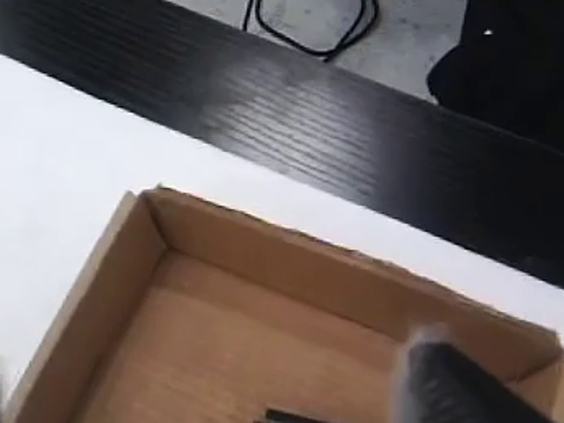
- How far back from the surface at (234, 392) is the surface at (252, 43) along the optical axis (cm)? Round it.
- 8 cm
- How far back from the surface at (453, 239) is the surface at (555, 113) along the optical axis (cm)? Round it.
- 32 cm
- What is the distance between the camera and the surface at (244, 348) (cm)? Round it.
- 30 cm
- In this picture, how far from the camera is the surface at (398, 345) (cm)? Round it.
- 30 cm
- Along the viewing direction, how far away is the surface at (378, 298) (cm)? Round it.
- 28 cm
